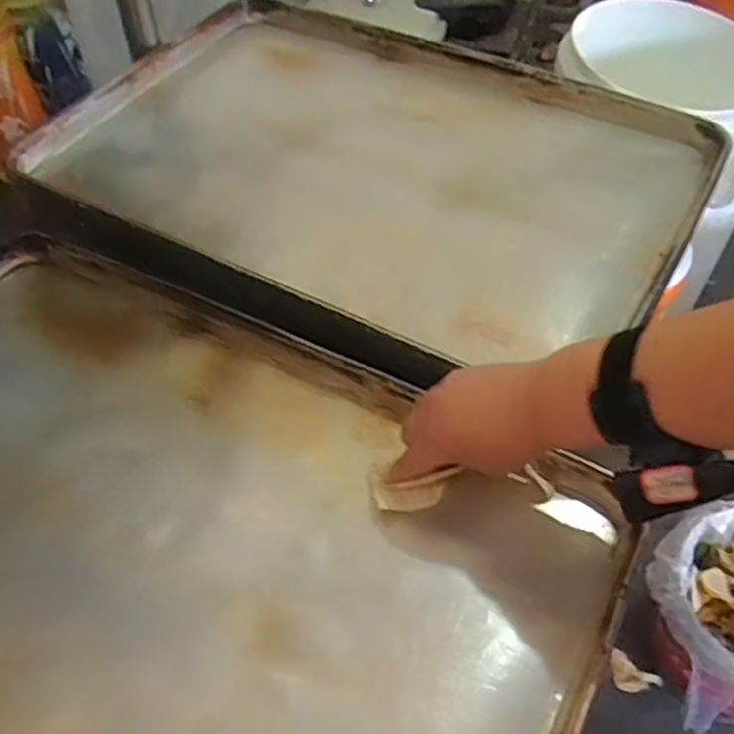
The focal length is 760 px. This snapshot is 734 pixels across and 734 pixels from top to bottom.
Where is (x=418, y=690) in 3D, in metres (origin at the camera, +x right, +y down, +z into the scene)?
(0.032, 0.197, 0.465)

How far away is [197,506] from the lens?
1.812 feet

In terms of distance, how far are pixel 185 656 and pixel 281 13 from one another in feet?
2.457

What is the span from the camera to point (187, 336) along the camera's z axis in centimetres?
64.0

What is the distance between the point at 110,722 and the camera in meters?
0.460

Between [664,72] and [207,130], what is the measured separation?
83.4 centimetres

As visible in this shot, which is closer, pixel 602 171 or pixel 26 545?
pixel 26 545

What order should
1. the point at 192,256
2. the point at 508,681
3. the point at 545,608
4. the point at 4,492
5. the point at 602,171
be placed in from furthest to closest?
the point at 602,171
the point at 192,256
the point at 4,492
the point at 545,608
the point at 508,681

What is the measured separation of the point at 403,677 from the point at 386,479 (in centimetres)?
13.1

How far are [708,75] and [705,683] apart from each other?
36.80 inches

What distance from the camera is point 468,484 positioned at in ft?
1.760

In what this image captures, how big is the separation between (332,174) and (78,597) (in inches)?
17.03

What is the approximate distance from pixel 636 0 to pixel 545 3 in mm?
922

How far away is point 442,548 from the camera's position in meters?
0.527

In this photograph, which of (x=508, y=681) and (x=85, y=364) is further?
(x=85, y=364)

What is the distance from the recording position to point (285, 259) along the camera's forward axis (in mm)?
663

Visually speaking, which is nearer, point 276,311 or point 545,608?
point 545,608

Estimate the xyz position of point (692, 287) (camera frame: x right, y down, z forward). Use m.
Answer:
(0.674, -0.164, 1.550)

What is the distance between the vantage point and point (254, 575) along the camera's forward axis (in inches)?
20.35

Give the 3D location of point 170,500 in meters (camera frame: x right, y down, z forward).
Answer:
(-0.142, 0.096, 0.556)

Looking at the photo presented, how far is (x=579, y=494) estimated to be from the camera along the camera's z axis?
0.539 meters

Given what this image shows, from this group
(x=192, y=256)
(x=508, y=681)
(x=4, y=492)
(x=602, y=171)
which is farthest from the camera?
(x=602, y=171)

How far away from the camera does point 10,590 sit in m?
0.521
